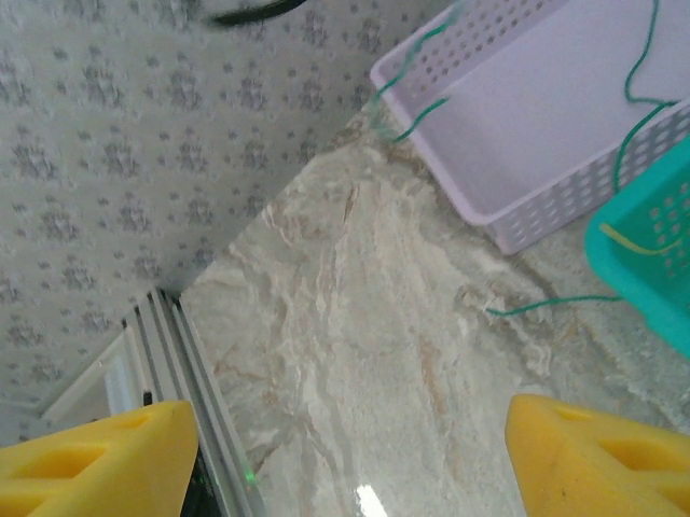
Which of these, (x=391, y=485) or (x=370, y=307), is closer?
(x=391, y=485)

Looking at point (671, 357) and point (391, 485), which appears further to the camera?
point (391, 485)

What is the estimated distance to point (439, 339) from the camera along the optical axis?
14.83 inches

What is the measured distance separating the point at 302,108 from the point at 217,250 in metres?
0.26

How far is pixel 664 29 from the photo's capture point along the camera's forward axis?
0.39 m

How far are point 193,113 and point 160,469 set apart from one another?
52.3cm

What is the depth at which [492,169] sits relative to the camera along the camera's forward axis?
42.0 cm

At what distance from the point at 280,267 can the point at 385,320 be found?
0.17 m

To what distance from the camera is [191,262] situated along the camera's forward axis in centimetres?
65.4

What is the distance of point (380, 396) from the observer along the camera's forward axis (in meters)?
0.38

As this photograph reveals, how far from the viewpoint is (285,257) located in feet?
1.71

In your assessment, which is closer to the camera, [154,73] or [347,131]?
[154,73]

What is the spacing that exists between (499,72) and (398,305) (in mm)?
287

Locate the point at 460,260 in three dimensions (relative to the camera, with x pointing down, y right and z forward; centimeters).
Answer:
(0.1, 10.8, 39.9)

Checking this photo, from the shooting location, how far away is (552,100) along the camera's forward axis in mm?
418

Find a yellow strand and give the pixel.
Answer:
[626,240]

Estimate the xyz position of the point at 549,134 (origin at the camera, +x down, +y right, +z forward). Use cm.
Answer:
(-12.1, 19.6, 40.3)

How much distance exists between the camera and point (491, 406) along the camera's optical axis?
0.33 m
